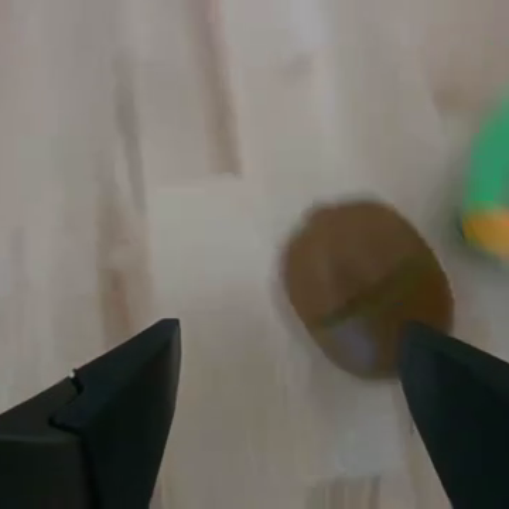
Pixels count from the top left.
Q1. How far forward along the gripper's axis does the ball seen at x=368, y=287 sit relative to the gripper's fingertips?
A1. Approx. 52 millimeters.

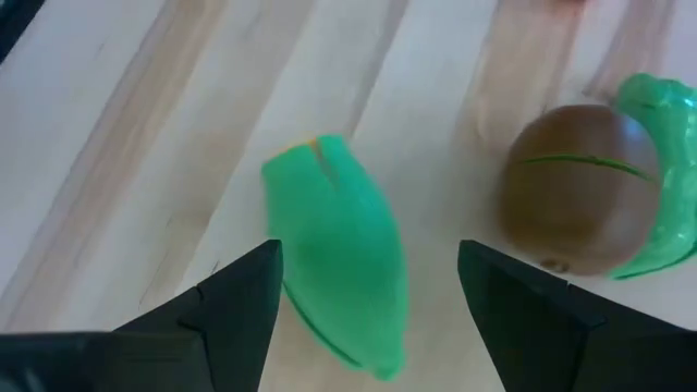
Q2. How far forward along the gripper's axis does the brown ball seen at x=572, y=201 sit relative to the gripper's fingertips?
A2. Approx. 15 millimeters.

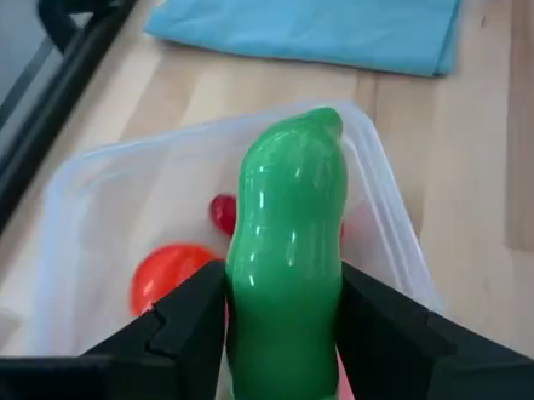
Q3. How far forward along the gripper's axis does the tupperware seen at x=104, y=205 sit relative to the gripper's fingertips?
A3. Approx. 174 millimeters.

